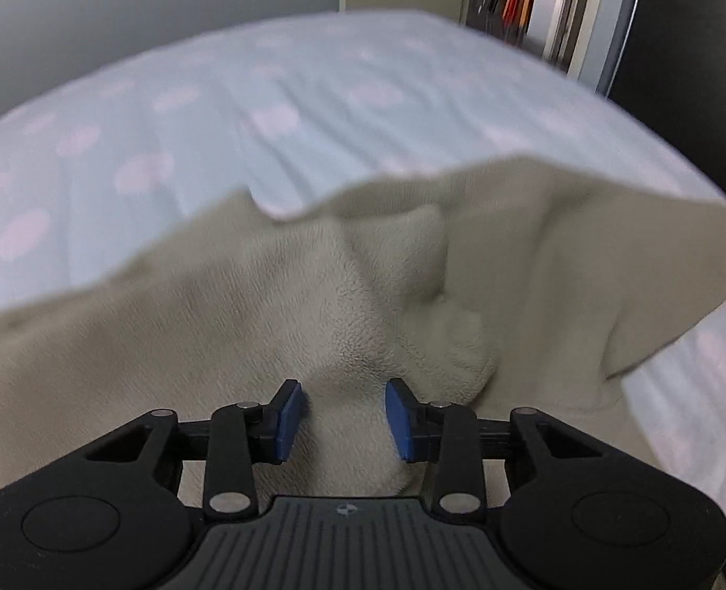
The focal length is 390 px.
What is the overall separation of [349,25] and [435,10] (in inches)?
45.03

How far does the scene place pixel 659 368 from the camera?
24.8 centimetres

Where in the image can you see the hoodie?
(355,312)

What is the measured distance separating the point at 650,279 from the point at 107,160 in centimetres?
57.2

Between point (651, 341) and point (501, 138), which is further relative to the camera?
point (501, 138)

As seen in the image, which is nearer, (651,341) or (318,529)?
(318,529)

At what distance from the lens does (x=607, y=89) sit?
127.3 cm

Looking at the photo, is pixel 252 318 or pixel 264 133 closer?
pixel 252 318

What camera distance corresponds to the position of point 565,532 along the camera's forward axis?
0.166ft

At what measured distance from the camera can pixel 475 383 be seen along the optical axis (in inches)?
7.60

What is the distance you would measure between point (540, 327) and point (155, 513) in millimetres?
254

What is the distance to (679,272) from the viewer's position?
310 mm

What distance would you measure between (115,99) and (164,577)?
0.636 metres

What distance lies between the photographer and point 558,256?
291mm

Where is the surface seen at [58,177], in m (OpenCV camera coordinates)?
(-0.346, -0.136, 0.337)

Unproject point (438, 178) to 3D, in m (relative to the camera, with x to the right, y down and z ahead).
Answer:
(0.062, -0.096, 0.311)

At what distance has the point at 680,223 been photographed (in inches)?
14.13

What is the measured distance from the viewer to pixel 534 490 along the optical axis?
6.3cm
